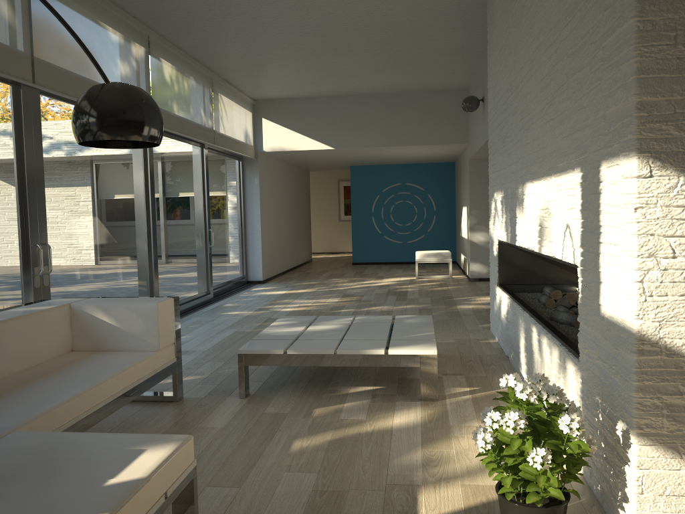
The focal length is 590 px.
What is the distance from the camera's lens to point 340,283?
32.0 feet

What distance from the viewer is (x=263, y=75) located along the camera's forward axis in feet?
26.7

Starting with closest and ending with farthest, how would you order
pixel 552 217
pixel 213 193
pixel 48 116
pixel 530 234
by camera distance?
pixel 552 217 → pixel 530 234 → pixel 48 116 → pixel 213 193

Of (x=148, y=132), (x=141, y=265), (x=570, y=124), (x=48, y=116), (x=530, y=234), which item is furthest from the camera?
(x=141, y=265)

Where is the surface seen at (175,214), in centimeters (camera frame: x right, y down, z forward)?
(-196, -41, 696)

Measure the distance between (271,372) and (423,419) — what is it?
143 centimetres

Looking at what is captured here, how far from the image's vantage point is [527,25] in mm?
3540

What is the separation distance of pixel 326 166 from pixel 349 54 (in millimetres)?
5936

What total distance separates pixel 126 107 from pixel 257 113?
8215 millimetres

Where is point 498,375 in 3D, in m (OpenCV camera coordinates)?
(1.07, 0.86, 4.06)

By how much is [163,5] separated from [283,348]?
351 centimetres

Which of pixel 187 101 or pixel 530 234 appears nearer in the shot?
pixel 530 234

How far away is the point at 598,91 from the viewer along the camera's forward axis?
86.1 inches

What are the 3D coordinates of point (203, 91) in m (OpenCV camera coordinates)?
(-1.76, -2.00, 7.51)

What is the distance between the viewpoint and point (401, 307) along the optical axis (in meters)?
7.09

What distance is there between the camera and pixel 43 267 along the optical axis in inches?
165

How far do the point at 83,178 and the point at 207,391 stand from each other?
2.23 meters

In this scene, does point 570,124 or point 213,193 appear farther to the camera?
point 213,193

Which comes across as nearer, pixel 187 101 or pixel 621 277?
pixel 621 277

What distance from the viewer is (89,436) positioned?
2.08 metres

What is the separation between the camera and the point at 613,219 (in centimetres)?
204

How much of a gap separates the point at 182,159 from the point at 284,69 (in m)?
1.84

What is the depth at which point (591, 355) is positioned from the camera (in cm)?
235
